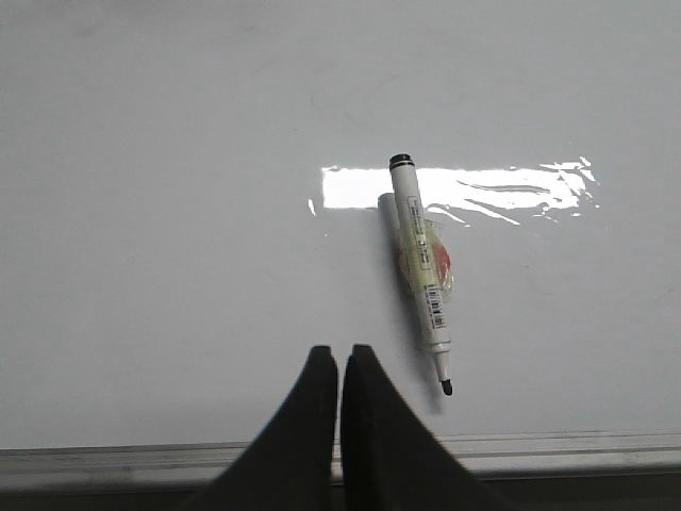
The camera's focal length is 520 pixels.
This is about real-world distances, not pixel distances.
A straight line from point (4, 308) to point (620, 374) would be 13.5in long.
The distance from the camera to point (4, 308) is 11.1in.
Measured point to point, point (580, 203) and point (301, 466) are 12.7in apart.
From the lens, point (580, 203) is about 13.5in away.
